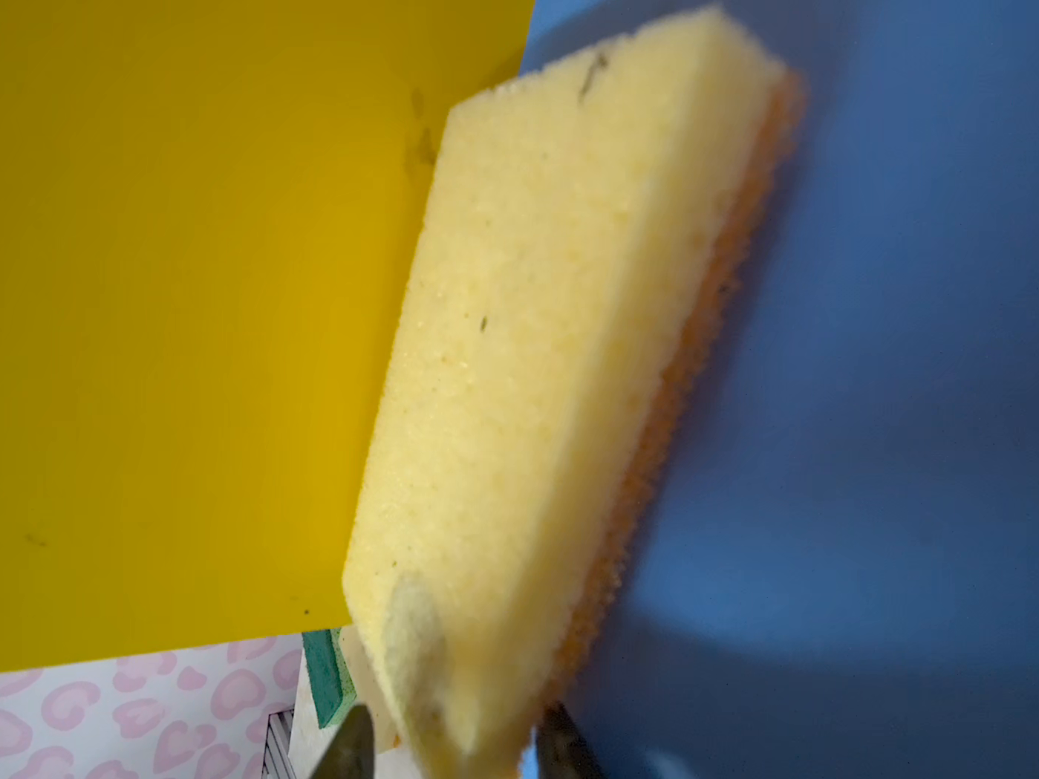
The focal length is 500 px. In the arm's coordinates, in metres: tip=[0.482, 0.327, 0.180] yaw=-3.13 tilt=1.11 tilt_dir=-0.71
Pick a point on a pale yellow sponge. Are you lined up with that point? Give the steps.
Pale yellow sponge: pixel (553, 385)
Where the gripper would land if it went straight down: (446, 732)
Offset right in the image ≈ 0.031 m
Offset up in the image ≈ 0.056 m
Image right, in the arm's axes = (cos(yaw), sin(yaw)) = (cos(-3.13), sin(-3.13)) = (-1.000, -0.012)
Image up, in the arm's axes = (-sin(yaw), cos(yaw)) = (0.012, -1.000)
Move = offset right * image right + offset up * image up = 0.031 * (-1.000, -0.012) + 0.056 * (0.012, -1.000) = (-0.030, -0.056) m
Target = tip + move = (0.482, 0.327) + (-0.030, -0.056) = (0.452, 0.271) m
Distance to move = sqrt((-0.030)^2 + (-0.056)^2) = 0.064 m
Lined up (within 0.02 m)? 0.064 >= 0.02, so no
